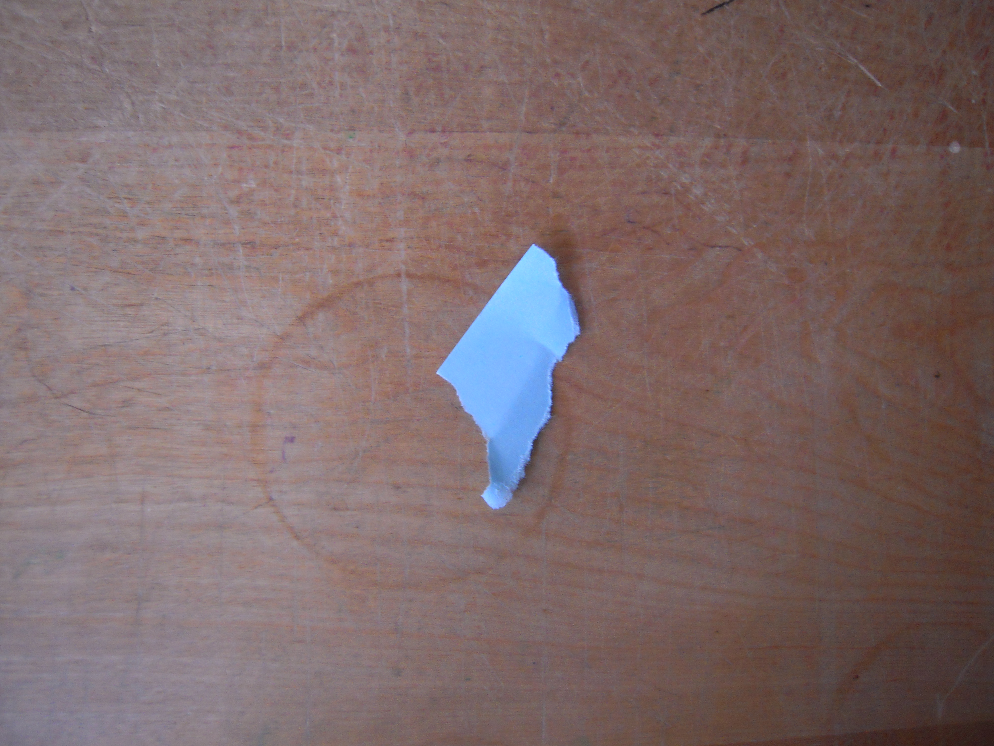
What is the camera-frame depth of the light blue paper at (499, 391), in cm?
20.9
